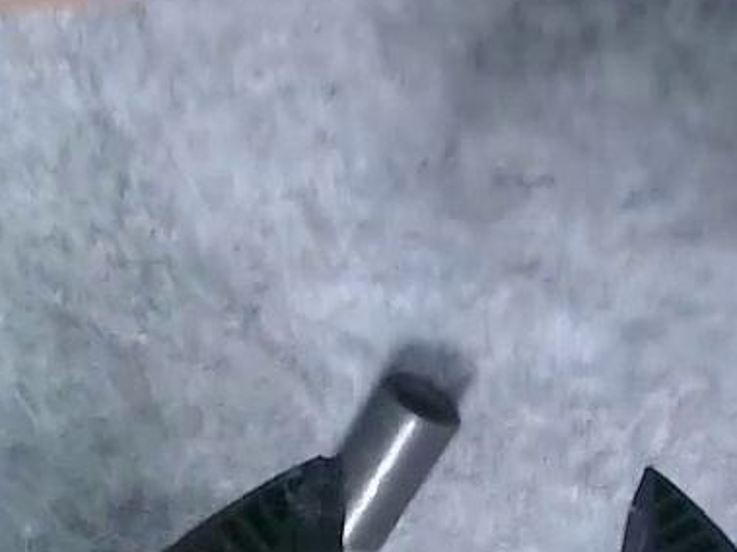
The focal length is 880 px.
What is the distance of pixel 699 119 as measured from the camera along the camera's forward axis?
15.5 centimetres

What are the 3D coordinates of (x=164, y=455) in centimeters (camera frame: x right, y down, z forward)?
(-4.2, 3.7, 18.3)

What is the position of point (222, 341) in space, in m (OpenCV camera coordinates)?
(-0.029, 0.013, 0.173)

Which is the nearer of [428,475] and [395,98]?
[395,98]

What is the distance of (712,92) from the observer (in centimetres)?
15.3

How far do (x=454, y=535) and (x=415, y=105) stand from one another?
9.1 centimetres

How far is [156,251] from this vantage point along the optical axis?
0.551ft

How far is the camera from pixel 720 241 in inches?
6.36

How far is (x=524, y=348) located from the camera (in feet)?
0.560

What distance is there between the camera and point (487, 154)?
159 millimetres

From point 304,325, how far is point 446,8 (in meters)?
0.063

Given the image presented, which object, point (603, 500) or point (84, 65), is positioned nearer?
point (84, 65)

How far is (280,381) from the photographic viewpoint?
17.5 cm

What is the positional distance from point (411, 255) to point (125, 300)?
0.182 feet

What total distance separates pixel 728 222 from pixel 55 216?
12.3cm

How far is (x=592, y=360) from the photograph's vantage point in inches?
6.72

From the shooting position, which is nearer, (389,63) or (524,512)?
(389,63)

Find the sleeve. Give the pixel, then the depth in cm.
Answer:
(399, 457), 16.5 cm
